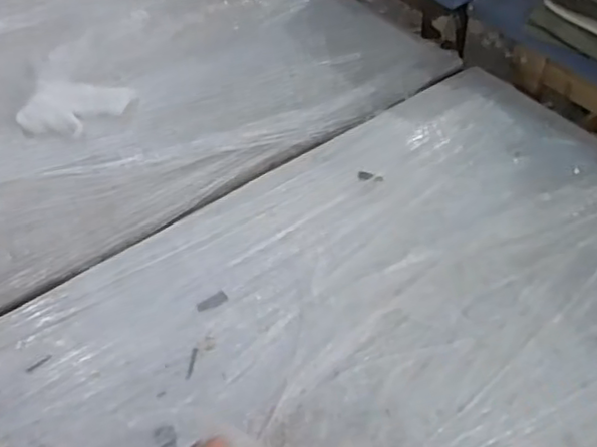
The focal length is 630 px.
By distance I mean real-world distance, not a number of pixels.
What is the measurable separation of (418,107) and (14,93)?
0.887 m

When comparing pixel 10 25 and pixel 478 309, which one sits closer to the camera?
pixel 478 309

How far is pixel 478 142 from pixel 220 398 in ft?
2.344

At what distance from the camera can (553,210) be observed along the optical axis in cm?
115.6

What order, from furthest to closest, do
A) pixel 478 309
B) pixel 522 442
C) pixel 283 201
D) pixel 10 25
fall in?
pixel 10 25 → pixel 283 201 → pixel 478 309 → pixel 522 442

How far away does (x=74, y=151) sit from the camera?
1262mm

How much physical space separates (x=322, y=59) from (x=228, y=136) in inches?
13.62

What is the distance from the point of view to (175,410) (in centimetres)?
91.9

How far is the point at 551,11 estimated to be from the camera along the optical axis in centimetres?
127.1

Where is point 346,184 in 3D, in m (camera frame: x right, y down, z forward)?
(0.091, -0.079, 1.201)

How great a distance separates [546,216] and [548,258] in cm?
9.1

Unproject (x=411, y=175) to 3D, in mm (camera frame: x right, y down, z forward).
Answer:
(218, -98, 1225)

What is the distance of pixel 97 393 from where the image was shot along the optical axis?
3.091 ft

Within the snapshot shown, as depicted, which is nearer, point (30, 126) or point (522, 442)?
point (522, 442)

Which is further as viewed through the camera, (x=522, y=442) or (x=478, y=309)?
(x=478, y=309)

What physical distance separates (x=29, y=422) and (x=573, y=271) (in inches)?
34.08

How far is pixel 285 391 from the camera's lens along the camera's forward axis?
93.2 cm

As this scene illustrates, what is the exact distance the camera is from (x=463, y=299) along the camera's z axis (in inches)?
41.04

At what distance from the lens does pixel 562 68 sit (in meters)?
1.333

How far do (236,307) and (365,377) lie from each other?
0.734 ft

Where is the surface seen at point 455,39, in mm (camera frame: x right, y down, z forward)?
(379, -450, 1494)

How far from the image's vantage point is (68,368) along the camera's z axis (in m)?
0.966

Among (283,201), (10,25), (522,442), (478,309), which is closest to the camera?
(522,442)
